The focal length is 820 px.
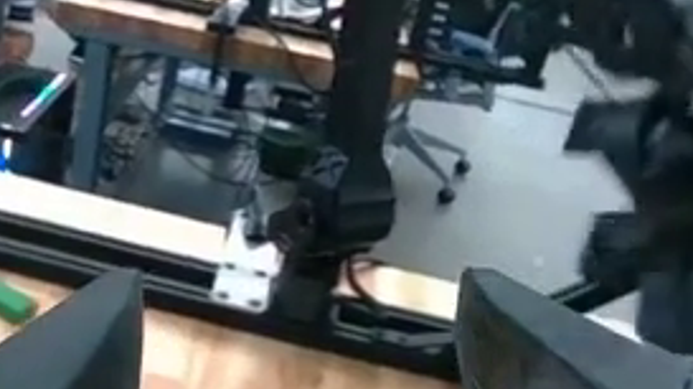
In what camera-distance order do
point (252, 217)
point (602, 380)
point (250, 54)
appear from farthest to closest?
1. point (250, 54)
2. point (252, 217)
3. point (602, 380)

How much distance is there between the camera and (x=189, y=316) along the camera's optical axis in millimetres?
740

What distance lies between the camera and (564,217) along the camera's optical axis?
11.695ft

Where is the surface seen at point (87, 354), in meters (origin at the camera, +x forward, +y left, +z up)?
(0.076, 0.025, -0.015)

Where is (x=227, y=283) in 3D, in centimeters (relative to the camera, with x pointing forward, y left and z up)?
(76.4, 11.3, -8.3)

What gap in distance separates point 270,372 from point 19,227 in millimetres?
286

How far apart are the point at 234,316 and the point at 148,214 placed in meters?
0.19

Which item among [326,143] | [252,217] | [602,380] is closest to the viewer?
[602,380]

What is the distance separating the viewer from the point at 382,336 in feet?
2.47

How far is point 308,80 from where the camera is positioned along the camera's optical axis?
1.71 meters

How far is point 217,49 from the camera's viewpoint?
5.592ft

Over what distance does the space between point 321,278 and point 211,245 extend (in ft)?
0.50

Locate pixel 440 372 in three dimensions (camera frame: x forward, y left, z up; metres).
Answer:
(0.756, -0.080, -0.158)

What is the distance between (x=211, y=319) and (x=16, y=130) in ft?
4.02

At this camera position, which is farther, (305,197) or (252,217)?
(252,217)

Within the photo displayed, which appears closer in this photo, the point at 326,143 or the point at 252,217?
the point at 326,143

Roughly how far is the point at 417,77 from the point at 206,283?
1.04m

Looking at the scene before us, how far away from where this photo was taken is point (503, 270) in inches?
117.96

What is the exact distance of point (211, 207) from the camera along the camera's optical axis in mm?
2409

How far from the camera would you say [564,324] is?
0.09 metres

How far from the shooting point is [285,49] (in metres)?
1.69

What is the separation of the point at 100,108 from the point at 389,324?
1.20m
